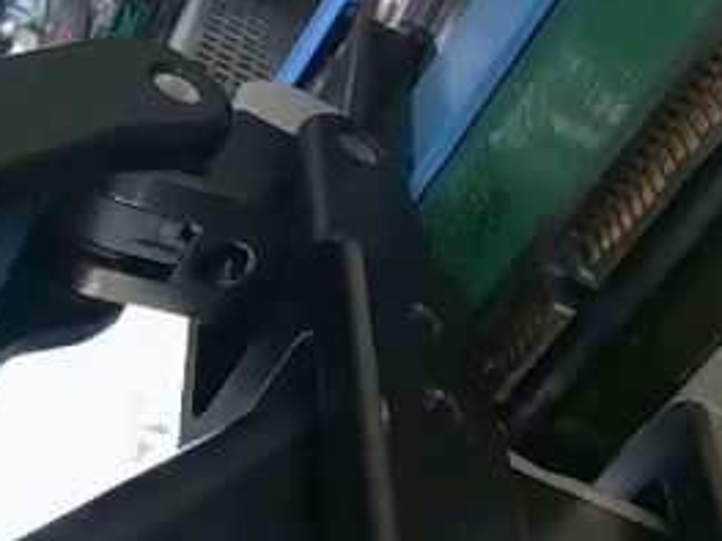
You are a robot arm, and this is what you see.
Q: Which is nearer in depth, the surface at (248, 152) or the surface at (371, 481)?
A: The surface at (371, 481) is closest.
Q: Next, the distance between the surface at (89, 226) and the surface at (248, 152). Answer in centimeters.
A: Around 2 centimetres, point to point.
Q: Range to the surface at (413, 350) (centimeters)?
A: Roughly 9 centimetres from the viewpoint.
